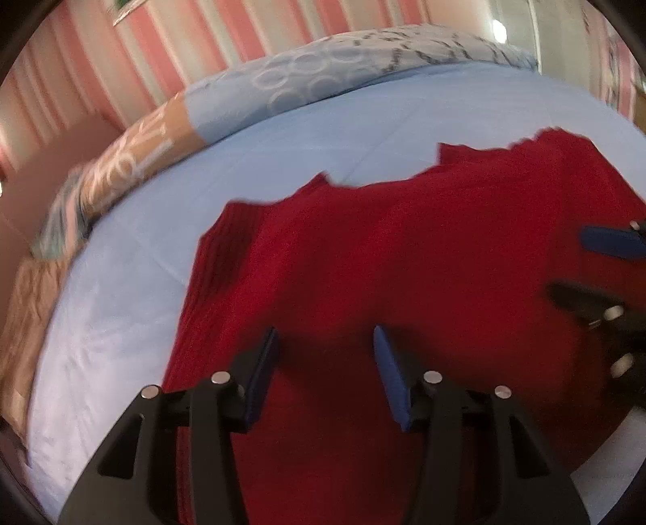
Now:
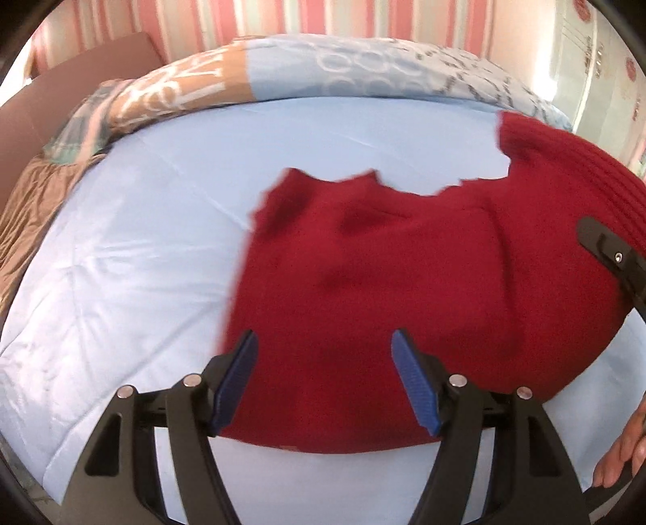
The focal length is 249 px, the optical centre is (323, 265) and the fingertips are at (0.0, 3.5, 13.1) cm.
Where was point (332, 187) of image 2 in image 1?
[279, 207]
